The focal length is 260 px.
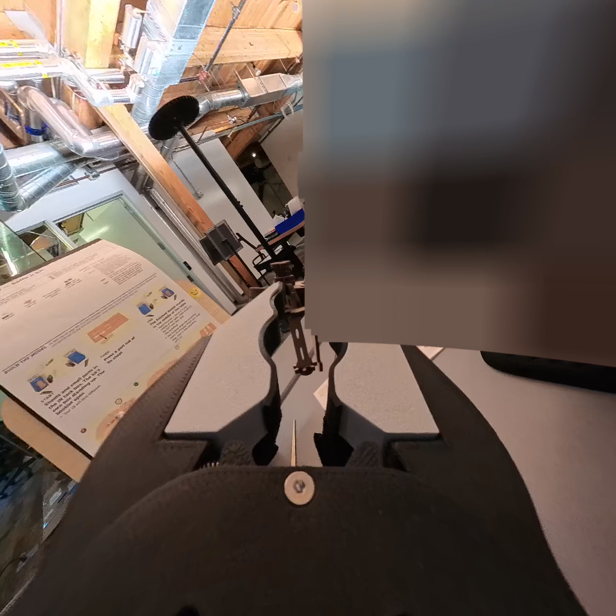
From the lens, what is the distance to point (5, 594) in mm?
1807

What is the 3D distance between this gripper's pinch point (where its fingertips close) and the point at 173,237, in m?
4.598

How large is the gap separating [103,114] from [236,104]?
2.342 m

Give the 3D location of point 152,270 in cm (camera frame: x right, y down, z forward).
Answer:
(-31.4, -7.6, 52.2)

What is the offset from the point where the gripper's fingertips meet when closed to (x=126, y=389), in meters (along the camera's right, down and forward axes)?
(-0.299, 0.149, 0.273)

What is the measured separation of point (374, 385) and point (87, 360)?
0.512 m

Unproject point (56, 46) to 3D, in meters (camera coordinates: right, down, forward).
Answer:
(-2.155, -2.238, 2.213)

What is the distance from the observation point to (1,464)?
3.788m

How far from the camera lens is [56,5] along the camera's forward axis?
2.042m

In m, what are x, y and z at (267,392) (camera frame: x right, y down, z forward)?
(-0.011, 0.024, 0.074)

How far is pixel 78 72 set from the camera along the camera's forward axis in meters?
2.152

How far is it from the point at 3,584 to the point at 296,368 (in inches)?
137.44

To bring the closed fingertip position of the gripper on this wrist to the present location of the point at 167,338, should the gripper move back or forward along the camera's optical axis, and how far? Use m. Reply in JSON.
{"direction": "forward", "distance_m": 0.332}

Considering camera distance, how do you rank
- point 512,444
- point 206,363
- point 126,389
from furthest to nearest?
point 126,389 → point 512,444 → point 206,363

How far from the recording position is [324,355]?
0.629 meters

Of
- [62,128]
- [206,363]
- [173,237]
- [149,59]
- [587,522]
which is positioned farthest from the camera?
[173,237]

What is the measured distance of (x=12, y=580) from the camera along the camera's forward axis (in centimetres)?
189.3

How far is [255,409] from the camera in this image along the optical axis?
0.069 meters

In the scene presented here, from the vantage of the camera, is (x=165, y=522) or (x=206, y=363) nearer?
(x=165, y=522)

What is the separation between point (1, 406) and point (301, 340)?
47.8 centimetres

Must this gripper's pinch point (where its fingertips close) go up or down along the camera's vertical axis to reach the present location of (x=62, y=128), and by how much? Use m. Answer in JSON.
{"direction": "up", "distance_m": 1.662}

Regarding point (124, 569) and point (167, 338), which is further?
point (167, 338)

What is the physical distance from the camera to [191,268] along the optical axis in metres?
4.122

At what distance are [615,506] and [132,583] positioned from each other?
0.350 metres

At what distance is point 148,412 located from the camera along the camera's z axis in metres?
0.068

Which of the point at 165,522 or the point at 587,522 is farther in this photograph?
the point at 587,522
